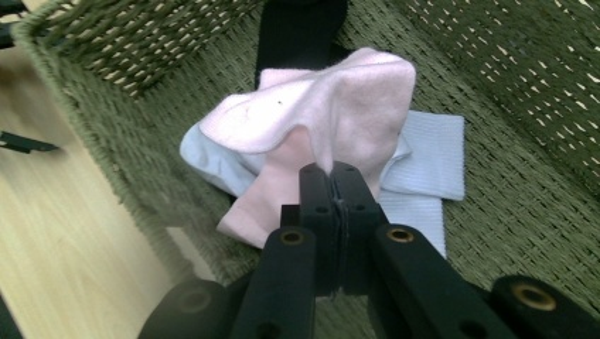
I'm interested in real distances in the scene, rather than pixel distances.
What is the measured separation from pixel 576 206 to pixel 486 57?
5.34 inches

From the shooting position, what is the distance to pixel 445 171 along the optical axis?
237 millimetres

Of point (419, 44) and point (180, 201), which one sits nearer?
point (180, 201)

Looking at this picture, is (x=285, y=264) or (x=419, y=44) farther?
(x=419, y=44)

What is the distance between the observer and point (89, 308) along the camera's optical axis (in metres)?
0.268

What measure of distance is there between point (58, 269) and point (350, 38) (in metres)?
0.338

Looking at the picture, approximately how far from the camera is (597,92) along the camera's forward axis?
18.7cm

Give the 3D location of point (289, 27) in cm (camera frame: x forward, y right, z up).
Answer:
(27.4, -0.8, 12.8)

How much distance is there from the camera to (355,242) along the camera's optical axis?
8.1cm

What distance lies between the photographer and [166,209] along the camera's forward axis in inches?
7.28

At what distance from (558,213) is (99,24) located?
1.194 ft

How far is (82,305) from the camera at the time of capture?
0.269m

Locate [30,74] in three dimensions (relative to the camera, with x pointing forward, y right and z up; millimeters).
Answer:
(313, -275, 99)

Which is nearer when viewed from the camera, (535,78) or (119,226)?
(535,78)

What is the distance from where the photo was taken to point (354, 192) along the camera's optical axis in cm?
9.1

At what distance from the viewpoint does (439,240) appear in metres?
0.232

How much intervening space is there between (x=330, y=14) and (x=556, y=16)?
0.157 meters

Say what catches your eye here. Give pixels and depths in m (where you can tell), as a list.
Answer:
- pink cloth [333,112]
- pale blue cloth [425,163]: 0.239 m
